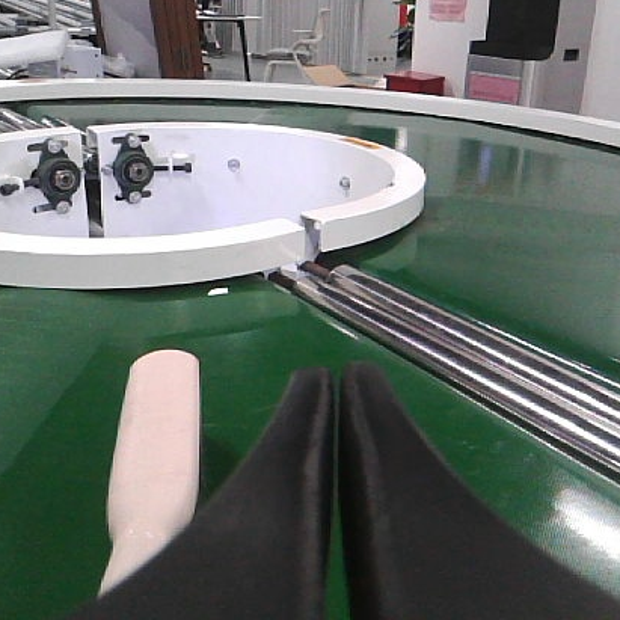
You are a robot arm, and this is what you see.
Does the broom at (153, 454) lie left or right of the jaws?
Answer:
left
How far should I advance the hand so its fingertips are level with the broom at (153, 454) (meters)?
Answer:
0.170
